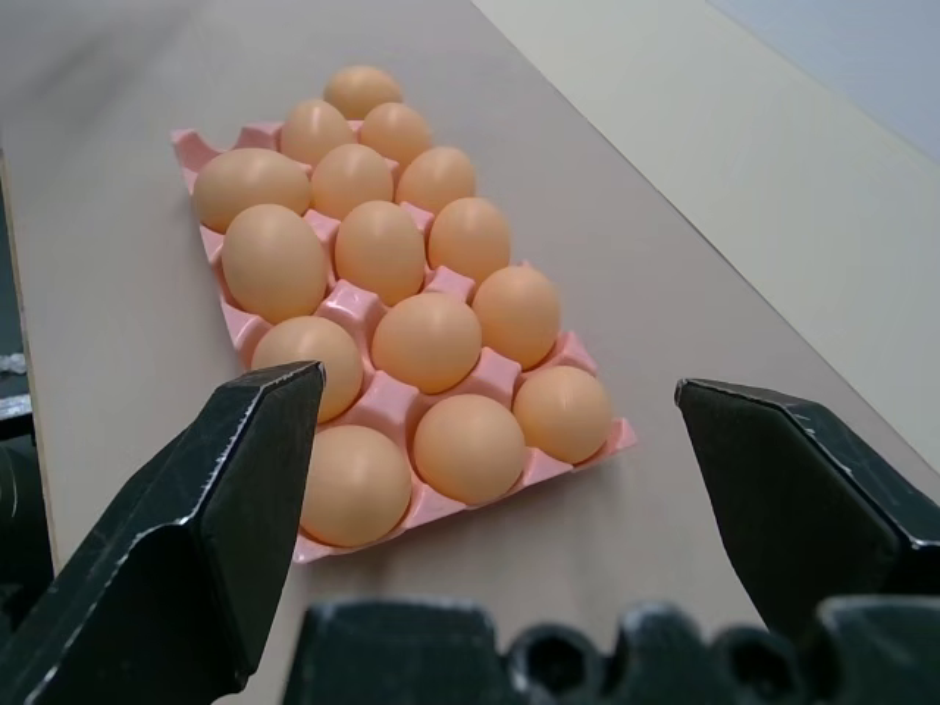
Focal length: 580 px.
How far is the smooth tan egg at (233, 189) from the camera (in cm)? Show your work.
Real span: about 4.9 cm
Edge pixels: (192, 199), (304, 173)
Apparent span = sqrt((304 - 192)^2 + (199 - 173)^2) = 115 px
Depth = focal length * real span / apparent span = 580 * 4.9 / 115 = 24.7 cm
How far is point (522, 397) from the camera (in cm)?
22.4
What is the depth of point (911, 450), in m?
0.279
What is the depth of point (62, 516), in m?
0.186
